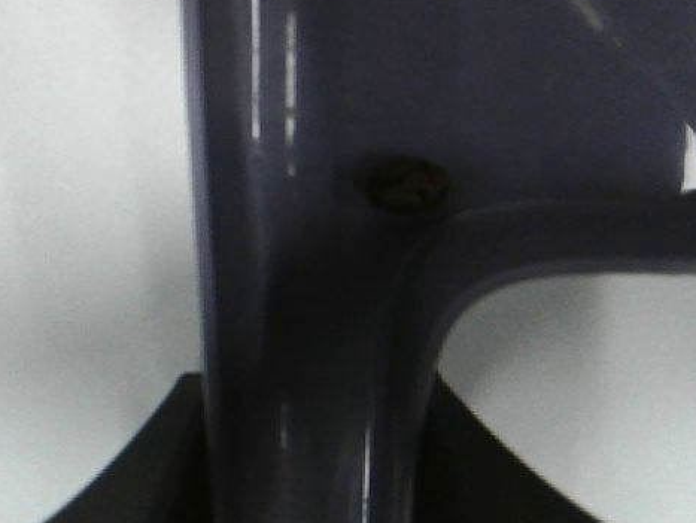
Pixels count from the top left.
The range from the camera to point (468, 380) is 5 inches.
The camera is separated from point (198, 423) by 4 inches.
The segment joining point (145, 446) and point (468, 380) has a length of 2 inches.
From the viewpoint of this photo, point (675, 230) is 5 inches away.
The image puts point (145, 446) at a depth of 4 inches.
